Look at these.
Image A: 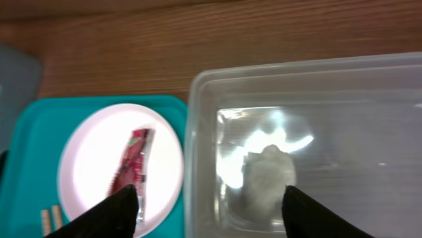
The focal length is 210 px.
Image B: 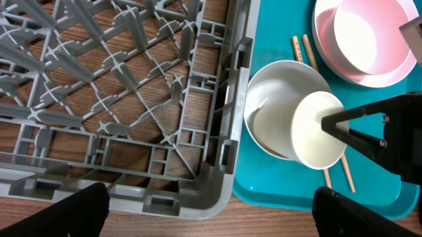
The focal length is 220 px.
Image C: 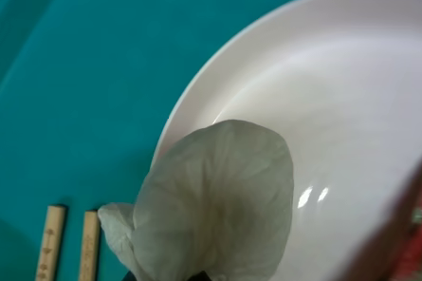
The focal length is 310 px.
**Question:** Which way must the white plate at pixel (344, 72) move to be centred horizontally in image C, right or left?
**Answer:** left

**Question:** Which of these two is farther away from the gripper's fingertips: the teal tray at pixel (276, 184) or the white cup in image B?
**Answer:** the teal tray

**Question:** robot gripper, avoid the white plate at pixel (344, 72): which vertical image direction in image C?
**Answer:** down

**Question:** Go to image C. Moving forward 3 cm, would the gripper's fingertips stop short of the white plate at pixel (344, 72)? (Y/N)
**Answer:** Y

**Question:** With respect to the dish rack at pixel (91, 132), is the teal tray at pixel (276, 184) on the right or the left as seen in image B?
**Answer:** right

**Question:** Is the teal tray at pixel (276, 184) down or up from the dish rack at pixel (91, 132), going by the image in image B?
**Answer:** down

